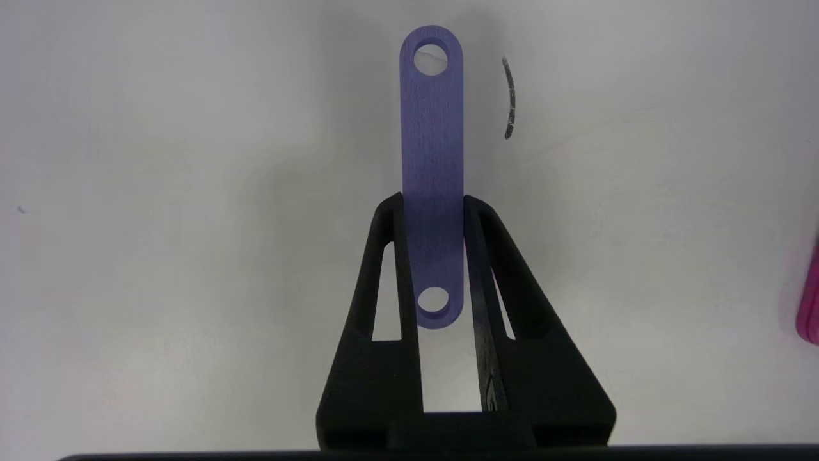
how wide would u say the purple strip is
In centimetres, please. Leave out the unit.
1.8

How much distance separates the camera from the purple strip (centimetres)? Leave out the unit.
11.9

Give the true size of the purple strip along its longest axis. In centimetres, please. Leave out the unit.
9.4

